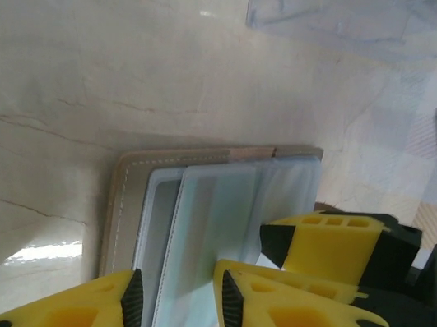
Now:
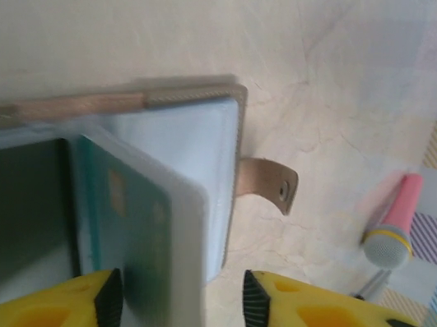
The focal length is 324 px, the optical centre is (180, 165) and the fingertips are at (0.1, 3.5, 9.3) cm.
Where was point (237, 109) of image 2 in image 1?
[319, 163]
